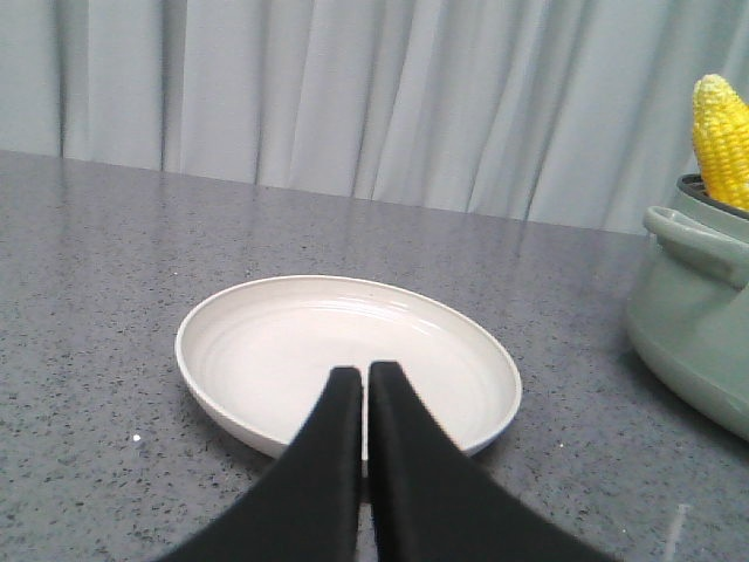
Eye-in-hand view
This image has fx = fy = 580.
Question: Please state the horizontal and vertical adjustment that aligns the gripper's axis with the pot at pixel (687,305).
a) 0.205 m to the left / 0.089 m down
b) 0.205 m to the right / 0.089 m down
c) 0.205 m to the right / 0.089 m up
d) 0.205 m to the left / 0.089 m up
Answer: b) 0.205 m to the right / 0.089 m down

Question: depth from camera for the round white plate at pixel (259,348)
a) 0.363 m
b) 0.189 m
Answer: a) 0.363 m

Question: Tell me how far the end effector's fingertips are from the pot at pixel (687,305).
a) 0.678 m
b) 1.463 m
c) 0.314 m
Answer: c) 0.314 m

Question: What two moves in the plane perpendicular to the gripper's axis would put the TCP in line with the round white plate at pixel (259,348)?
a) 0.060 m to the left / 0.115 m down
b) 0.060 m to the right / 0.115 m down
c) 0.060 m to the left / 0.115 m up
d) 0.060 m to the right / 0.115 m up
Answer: a) 0.060 m to the left / 0.115 m down

